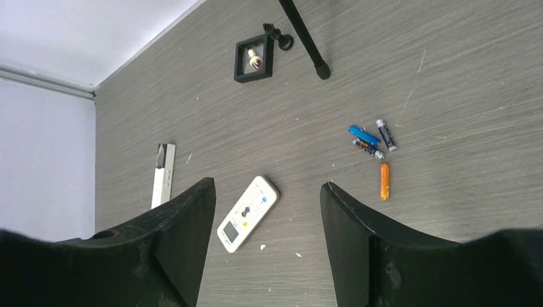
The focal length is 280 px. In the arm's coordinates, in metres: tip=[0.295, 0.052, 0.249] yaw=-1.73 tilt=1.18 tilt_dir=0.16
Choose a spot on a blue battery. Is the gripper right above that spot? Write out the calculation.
Blue battery: at (355, 130)
Spot straight below the gripper: (384, 198)
Gap right in the picture ≈ -0.028 m
Gap up in the picture ≈ 0.086 m
Picture right, in the arm's axes = (cos(yaw), sin(yaw)) = (cos(-1.73), sin(-1.73)) = (-0.159, -0.987)
Picture up, in the arm's axes = (-sin(yaw), cos(yaw)) = (0.987, -0.159)
Move = gap right × picture right + gap up × picture up = -0.028 × (-0.159, -0.987) + 0.086 × (0.987, -0.159) = (0.089, 0.014) m
New position = tip + move = (0.295, 0.052) + (0.089, 0.014) = (0.384, 0.066) m
Distance to move = √(0.089² + 0.014²) = 0.090 m
Lined up (within 0.02 m)? 0.090 ≥ 0.02, so no
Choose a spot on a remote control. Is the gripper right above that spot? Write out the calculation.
Remote control: at (257, 201)
Spot straight below the gripper: (384, 198)
Gap right in the picture ≈ -0.181 m
Gap up in the picture ≈ -0.003 m
Picture right, in the arm's axes = (cos(yaw), sin(yaw)) = (cos(-1.73), sin(-1.73)) = (-0.159, -0.987)
Picture up, in the arm's axes = (-sin(yaw), cos(yaw)) = (0.987, -0.159)
Move = gap right × picture right + gap up × picture up = -0.181 × (-0.159, -0.987) + (-0.003) × (0.987, -0.159) = (0.026, 0.179) m
New position = tip + move = (0.295, 0.052) + (0.026, 0.179) = (0.321, 0.231) m
Distance to move = √(0.026² + 0.179²) = 0.181 m
Lined up (within 0.02 m)? 0.181 ≥ 0.02, so no
